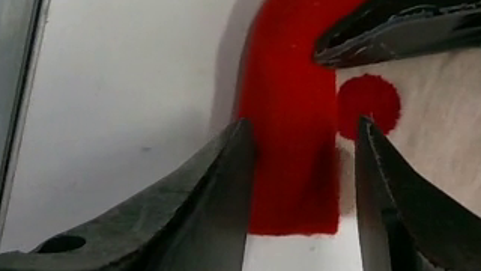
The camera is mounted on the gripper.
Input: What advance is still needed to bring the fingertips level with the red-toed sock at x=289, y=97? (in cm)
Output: 1.3 cm
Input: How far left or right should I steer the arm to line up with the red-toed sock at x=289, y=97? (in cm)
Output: 0.4 cm to the left
